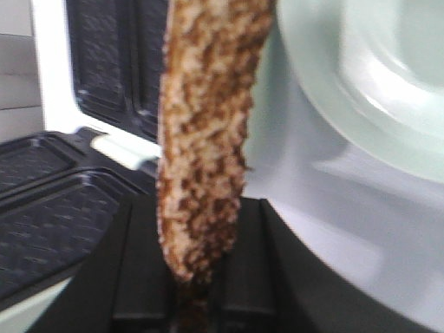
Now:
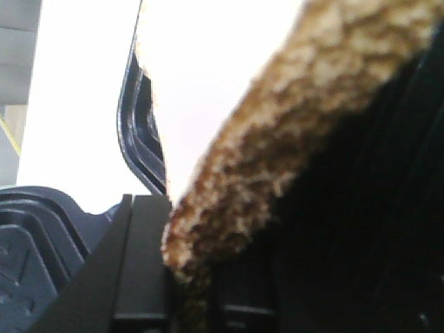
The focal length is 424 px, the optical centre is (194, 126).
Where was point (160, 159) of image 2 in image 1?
[93, 101]
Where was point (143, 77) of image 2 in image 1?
[81, 71]
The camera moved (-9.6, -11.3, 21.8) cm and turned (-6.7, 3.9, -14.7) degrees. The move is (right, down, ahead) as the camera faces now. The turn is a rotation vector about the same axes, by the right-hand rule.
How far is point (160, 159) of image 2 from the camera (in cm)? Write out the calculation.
Same point in image 1: (93, 101)
Lens distortion: small
Corrected for the turn = (93, 101) rotated by (6.7, -3.9, 14.7) degrees = (77, 21)
Disparity in y = 21 - 159 = -138 px
Pixels from centre = 21 - 126 = -105 px
Depth = (focal length · move down - pixels from centre · move ahead) / disparity = (424 · (-11.3) - (-105) · 21.8) / (-138) = (-4791.2 - (-2289)) / (-138) = -2502.2 / (-138) = 18.1 cm
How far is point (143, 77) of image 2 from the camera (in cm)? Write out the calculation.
Same point in image 1: (81, 71)
Lens distortion: small
Corrected for the turn = (81, 71) rotated by (6.7, -3.9, 14.7) degrees = (71, -14)
Disparity in y = -14 - 77 = -91 px
Pixels from centre = -14 - 126 = -140 px
Depth = (focal length · move down - pixels from centre · move ahead) / disparity = (424 · (-11.3) - (-140) · 21.8) / (-91) = (-4791.2 - (-3052)) / (-91) = -1739.2 / (-91) = 19.1 cm
